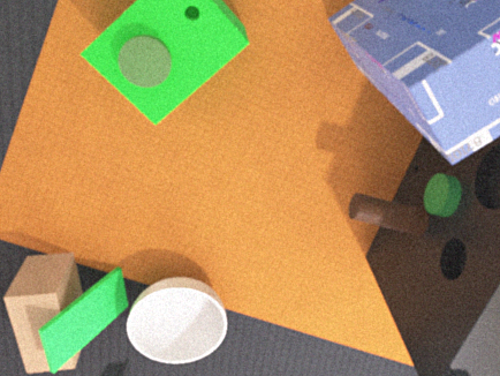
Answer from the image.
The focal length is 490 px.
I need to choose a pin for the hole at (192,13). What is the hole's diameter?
10 mm
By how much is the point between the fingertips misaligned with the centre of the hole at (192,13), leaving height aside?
71 mm
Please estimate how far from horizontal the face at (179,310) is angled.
1°
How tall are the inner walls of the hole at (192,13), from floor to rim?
10 mm
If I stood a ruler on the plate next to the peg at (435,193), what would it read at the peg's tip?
12 mm
